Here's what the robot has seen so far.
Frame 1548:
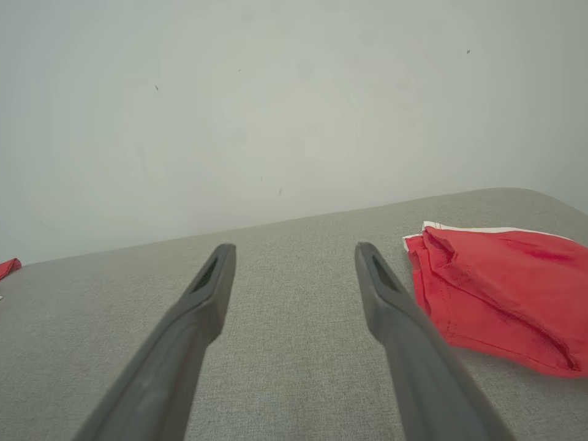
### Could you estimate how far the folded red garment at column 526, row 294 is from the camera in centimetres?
Somewhere near 20.2 centimeters.

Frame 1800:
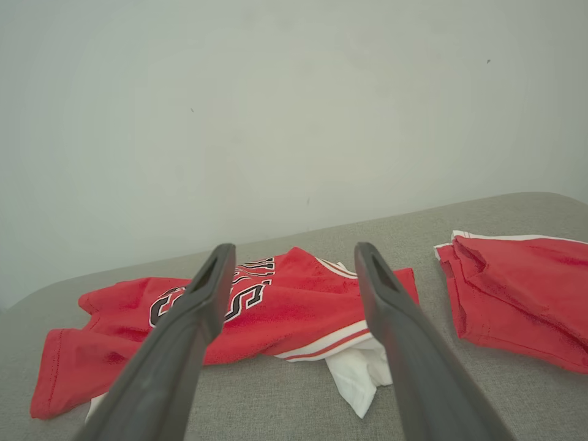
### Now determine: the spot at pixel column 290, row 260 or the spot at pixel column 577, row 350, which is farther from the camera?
The spot at pixel column 290, row 260 is deeper.

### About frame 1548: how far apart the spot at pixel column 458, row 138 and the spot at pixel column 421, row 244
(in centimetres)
Straight line: 37.9 centimeters.

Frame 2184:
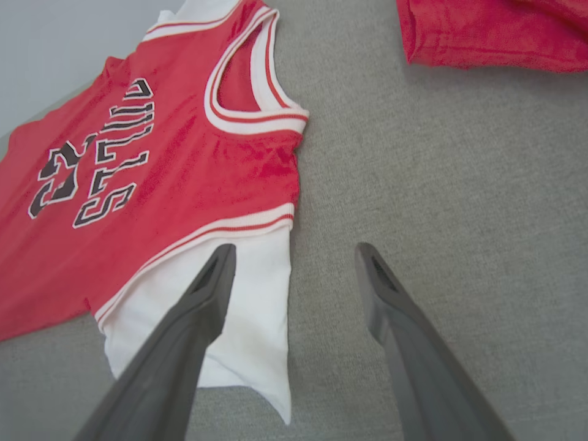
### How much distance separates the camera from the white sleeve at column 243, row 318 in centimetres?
17.5 centimeters, roughly.

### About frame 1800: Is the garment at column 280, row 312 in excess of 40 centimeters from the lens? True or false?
False

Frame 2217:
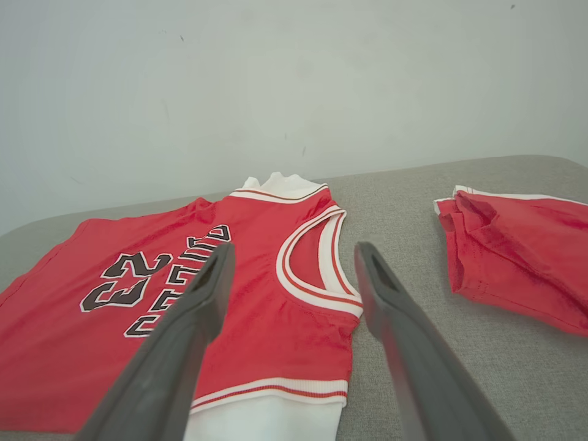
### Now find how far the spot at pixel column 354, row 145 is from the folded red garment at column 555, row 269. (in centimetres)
My estimate is 44.9 centimeters.

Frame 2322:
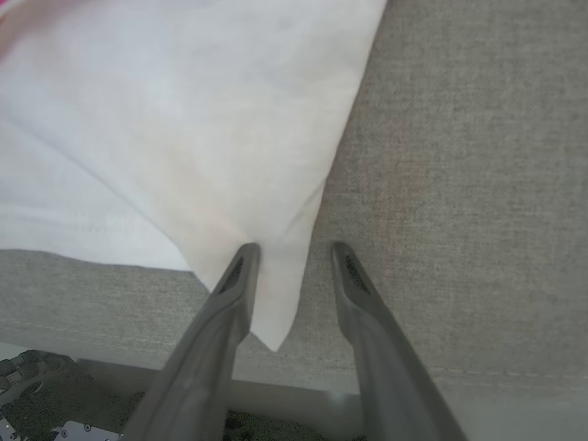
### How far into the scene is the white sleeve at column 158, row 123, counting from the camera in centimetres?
The camera is 9.3 centimeters from the white sleeve at column 158, row 123.

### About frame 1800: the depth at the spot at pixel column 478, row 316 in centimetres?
I'd estimate 22.7 centimeters.

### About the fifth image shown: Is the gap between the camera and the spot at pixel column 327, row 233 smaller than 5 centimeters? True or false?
False

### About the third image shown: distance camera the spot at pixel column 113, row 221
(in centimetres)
Roughly 24.1 centimeters from the viewpoint.

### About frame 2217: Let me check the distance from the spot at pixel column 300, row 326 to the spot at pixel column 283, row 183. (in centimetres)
Somewhere around 25.6 centimeters.

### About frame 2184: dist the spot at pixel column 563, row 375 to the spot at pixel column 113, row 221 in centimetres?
About 29.3 centimeters.

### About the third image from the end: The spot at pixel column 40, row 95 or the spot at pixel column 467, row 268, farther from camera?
The spot at pixel column 40, row 95 is the farther one.

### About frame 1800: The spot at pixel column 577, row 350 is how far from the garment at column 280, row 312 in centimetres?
Just about 22.7 centimeters.

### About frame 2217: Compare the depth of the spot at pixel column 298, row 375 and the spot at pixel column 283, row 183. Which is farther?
The spot at pixel column 283, row 183, I'd say.

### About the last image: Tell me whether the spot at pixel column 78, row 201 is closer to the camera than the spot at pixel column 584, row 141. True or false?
False

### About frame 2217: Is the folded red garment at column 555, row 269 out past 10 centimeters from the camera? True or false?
True

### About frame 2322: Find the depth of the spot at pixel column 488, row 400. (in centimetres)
Close to 10.1 centimeters.

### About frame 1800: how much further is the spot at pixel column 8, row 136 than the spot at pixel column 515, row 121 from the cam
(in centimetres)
by 11.5 centimeters

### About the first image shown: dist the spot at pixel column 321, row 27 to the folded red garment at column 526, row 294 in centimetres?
About 48.9 centimeters apart.

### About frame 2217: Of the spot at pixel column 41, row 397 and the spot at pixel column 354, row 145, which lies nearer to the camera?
The spot at pixel column 41, row 397 is in front.

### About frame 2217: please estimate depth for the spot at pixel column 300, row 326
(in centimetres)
That's 24.5 centimeters.

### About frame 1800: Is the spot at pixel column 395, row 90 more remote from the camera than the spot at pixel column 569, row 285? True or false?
True

